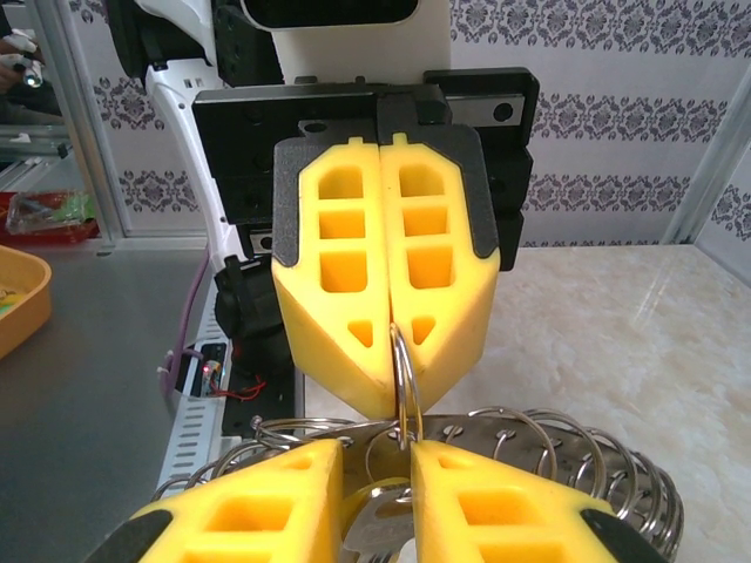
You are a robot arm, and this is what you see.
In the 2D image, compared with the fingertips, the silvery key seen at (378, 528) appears lower.
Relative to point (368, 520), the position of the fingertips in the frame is higher.
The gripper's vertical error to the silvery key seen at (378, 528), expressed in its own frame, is 3.4 centimeters down.
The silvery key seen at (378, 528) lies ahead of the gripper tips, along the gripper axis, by 1.0 centimeters.
